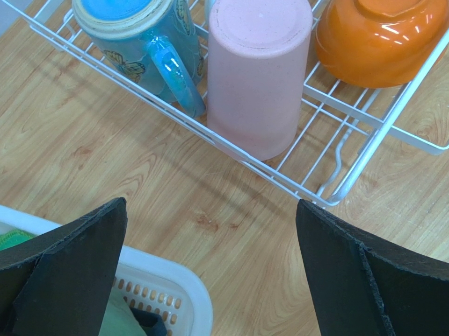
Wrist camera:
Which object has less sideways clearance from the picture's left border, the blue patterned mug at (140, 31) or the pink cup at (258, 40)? The blue patterned mug.
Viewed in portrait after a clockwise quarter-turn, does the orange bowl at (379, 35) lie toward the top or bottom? Bottom.
